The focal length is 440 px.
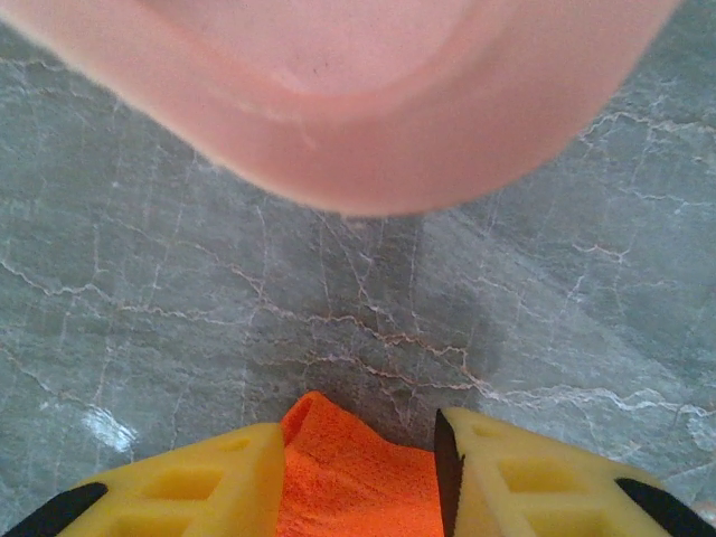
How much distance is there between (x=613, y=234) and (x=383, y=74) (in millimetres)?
70

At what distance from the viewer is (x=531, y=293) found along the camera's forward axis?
0.112 m

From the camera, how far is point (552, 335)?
11.2 cm

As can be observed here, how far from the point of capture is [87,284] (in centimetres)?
11.5

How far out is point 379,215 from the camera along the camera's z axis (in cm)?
11.2

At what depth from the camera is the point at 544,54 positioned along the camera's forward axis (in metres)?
0.107

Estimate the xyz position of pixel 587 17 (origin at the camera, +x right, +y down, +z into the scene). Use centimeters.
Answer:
(5.7, -6.1, 10.6)

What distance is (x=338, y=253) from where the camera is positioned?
0.113m

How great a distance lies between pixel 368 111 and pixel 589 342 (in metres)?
0.081

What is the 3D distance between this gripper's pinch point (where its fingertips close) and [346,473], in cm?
2.5

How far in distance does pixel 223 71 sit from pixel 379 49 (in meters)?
0.039

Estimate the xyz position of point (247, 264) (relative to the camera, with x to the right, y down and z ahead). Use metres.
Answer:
(-0.027, -0.001, 0.113)

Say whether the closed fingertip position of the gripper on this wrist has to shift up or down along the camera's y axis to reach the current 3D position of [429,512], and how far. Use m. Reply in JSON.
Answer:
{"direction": "down", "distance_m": 0.028}

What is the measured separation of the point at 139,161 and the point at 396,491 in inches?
4.24

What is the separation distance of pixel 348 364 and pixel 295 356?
1.4cm

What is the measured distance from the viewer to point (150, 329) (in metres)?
0.115

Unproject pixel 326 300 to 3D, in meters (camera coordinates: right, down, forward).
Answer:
(-0.007, 0.008, 0.113)

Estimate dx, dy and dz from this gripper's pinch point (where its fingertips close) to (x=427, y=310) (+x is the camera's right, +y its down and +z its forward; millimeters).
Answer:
(18, -24, 19)

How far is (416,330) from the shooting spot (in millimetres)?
113

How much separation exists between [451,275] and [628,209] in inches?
1.86

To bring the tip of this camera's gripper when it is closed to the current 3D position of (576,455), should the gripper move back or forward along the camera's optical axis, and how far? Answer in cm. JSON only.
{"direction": "back", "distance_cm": 2.4}

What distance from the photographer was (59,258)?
0.115 meters
